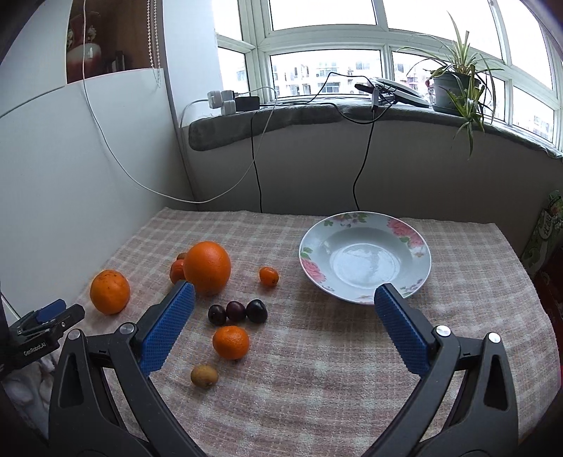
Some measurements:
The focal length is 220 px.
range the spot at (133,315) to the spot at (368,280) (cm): 33.2
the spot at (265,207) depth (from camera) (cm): 57.5
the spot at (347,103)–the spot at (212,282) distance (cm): 45.3
